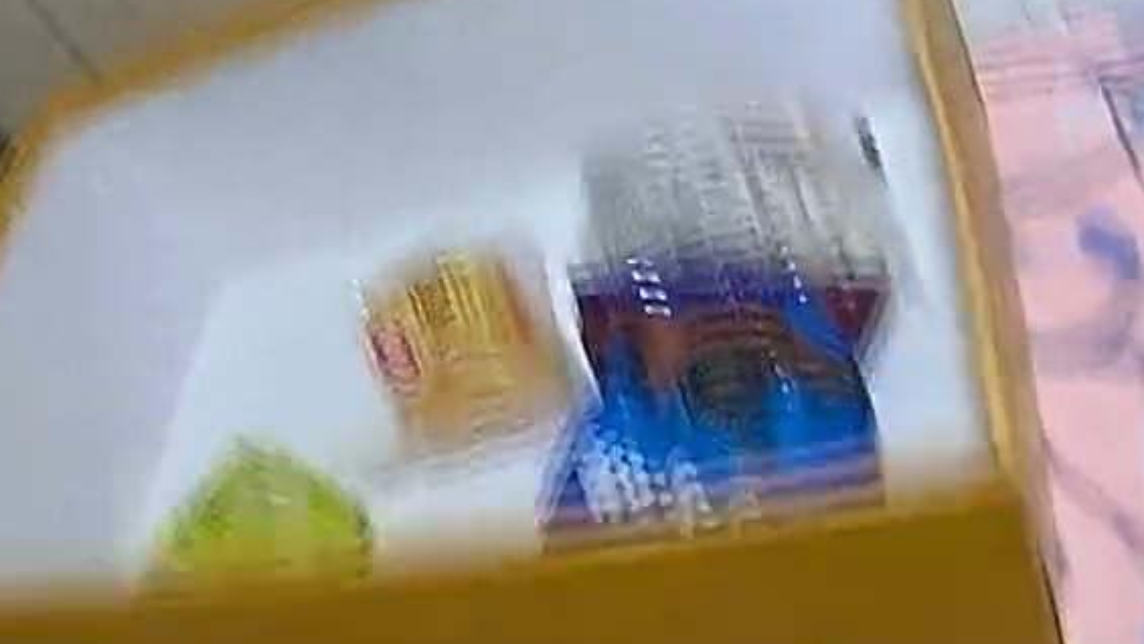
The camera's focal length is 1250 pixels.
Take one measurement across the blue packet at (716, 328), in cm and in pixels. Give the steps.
Physical size ~ 8.5 cm
Edge pixels: (575, 322), (874, 335)
Size in pixels = sqrt((874 - 575)**2 + (335 - 322)**2) = 299 px
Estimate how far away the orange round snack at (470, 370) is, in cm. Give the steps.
Physical size ~ 6.5 cm
Edge pixels: (431, 255), (494, 439)
Size in pixels = sqrt((494 - 431)**2 + (439 - 255)**2) = 194 px
Distance = focal length * physical size / size in pixels = 1250 * 6.5 / 194 = 41.9 cm
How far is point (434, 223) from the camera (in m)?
0.471
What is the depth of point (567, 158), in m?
0.436
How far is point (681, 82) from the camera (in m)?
0.402
